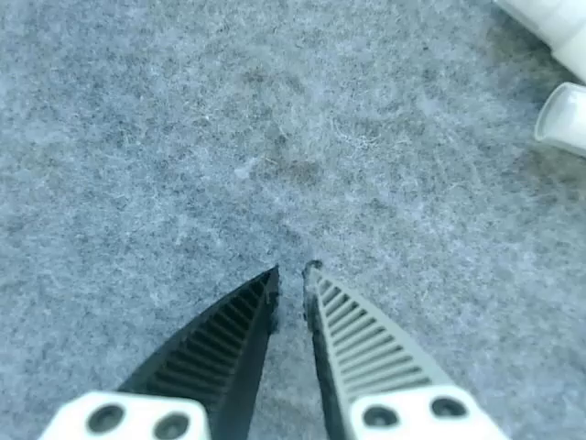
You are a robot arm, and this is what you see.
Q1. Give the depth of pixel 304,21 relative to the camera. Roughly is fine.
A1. The z-distance from the camera to pixel 304,21 is 5 inches.

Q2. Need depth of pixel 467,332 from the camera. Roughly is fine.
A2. The picture puts pixel 467,332 at a depth of 5 inches.

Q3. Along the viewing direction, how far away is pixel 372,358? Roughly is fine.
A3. Pixel 372,358 sits 4 inches from the camera.

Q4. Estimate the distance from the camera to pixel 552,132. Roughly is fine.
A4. Pixel 552,132 is at a depth of 5 inches.

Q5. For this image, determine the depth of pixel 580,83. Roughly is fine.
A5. Measured from the camera, pixel 580,83 is 5 inches away.

